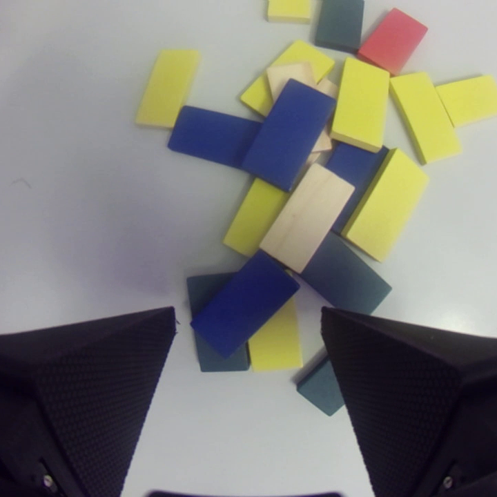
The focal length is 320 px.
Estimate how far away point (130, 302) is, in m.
0.137
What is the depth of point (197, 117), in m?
0.130
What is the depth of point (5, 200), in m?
0.153
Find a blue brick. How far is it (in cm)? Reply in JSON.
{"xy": [244, 303], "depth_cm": 11.9}
